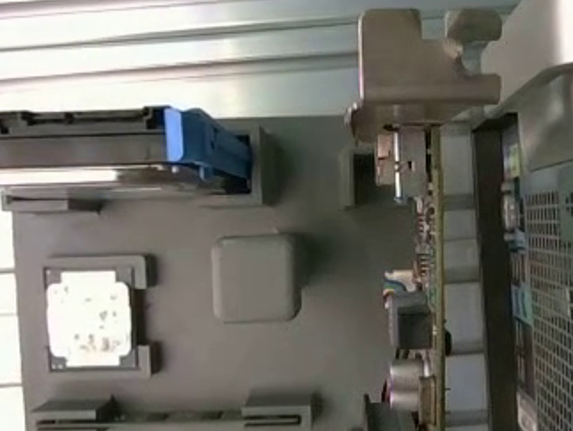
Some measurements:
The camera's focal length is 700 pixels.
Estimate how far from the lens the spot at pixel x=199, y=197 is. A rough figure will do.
35 cm
